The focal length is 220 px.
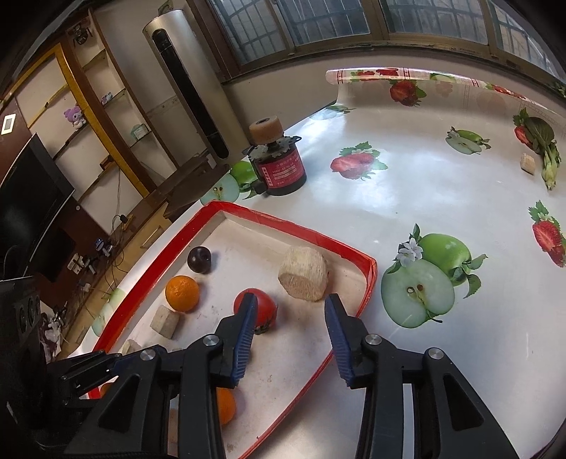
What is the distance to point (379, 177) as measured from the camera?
22.6 cm

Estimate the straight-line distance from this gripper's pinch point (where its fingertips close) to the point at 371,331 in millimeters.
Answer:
62

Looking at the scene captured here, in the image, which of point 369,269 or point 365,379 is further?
point 369,269

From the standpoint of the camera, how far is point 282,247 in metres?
0.203

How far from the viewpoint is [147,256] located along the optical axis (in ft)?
0.797

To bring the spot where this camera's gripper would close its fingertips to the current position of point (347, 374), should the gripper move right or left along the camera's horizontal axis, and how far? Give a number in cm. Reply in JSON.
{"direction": "right", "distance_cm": 2.1}

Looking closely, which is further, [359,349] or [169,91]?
[169,91]

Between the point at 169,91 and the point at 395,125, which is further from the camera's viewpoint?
the point at 169,91

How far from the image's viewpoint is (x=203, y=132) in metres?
1.546

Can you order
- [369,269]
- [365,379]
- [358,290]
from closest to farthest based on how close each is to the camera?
1. [365,379]
2. [369,269]
3. [358,290]

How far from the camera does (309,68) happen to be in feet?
3.430

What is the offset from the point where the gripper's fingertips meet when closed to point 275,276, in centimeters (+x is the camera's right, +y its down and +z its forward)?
(-1.3, -0.7, 5.6)

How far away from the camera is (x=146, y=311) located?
21.0 cm

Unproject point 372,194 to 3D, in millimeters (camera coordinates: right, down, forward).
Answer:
(88, -51, 213)

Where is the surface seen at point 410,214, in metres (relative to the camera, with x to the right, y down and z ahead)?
(0.115, -0.027, 0.182)

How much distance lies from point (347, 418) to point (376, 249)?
13.4cm

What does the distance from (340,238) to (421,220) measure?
0.261 feet

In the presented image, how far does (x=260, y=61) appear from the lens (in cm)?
127.8

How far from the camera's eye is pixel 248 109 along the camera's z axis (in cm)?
165.4

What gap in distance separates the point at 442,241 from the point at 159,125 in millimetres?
2128

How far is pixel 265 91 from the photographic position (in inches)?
54.79

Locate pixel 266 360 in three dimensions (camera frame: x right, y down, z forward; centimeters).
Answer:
(-1.6, 8.6, 14.2)

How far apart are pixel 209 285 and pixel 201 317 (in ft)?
0.113

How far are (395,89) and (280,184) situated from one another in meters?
0.331

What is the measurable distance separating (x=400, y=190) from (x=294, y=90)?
1.461 meters

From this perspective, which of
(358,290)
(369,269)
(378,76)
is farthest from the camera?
(378,76)

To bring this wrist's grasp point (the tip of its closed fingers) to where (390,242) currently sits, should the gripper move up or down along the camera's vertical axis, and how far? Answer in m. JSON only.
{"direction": "up", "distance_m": 0.038}
